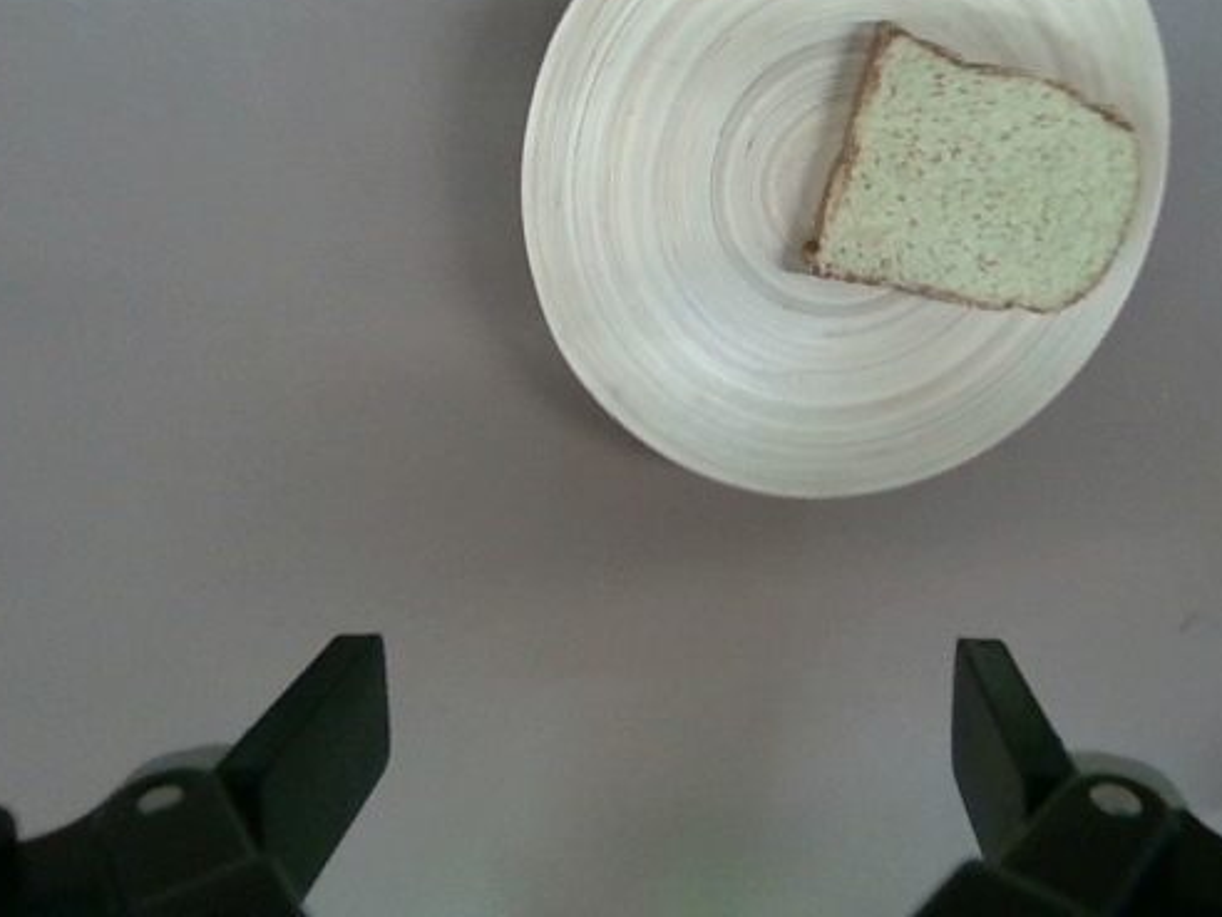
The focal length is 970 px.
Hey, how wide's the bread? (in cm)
14.1 cm
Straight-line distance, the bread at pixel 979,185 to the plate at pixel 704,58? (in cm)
14.2 cm
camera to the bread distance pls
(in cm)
45.2 cm
